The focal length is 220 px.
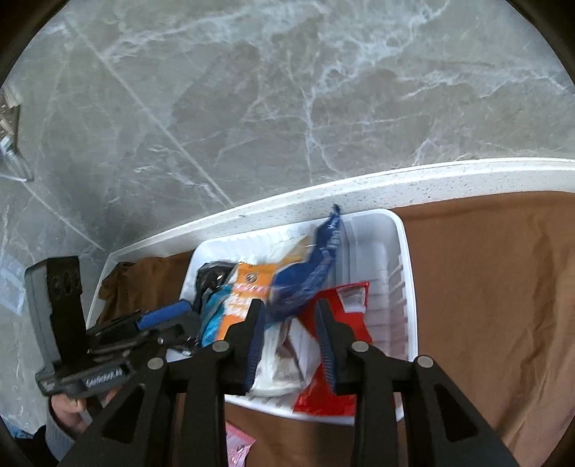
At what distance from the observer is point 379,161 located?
0.197 meters

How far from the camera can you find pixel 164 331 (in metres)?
0.173

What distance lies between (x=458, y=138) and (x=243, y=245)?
29.5 centimetres

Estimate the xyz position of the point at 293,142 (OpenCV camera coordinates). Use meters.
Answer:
(0.004, -0.099, 0.193)

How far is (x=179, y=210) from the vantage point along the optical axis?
0.297 m

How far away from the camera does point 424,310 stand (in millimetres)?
175

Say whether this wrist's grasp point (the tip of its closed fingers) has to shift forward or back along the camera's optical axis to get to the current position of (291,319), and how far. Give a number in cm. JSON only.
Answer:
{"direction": "forward", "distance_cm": 6.5}

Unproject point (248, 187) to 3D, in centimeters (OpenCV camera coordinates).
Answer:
(-4.7, -6.9, 25.0)

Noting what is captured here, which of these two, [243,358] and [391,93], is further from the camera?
[391,93]

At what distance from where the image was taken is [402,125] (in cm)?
15.7

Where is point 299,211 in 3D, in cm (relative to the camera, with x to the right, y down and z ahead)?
(1.3, -4.1, 25.4)

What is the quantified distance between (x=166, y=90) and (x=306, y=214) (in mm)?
205

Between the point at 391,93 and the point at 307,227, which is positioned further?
the point at 307,227

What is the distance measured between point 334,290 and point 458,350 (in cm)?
13.7

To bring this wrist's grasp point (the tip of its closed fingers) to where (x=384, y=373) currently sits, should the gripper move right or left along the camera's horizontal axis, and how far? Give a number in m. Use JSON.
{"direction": "right", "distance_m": 0.032}

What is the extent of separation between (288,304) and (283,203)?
0.119m

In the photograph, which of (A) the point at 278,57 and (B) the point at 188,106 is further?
(B) the point at 188,106

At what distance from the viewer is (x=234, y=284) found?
0.230 m

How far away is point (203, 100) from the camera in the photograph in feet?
0.501

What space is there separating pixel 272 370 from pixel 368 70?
0.261 metres

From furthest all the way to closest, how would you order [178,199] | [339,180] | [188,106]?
[178,199] > [339,180] > [188,106]

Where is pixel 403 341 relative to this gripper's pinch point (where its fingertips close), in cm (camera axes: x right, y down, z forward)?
(9.5, 4.3, 2.5)

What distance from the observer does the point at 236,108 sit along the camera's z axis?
6.41 inches

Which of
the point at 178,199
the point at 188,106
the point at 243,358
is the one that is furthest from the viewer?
the point at 178,199

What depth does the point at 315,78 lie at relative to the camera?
0.439 ft

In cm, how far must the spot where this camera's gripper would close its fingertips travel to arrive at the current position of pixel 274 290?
7.1

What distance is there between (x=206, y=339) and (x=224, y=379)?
0.530 ft
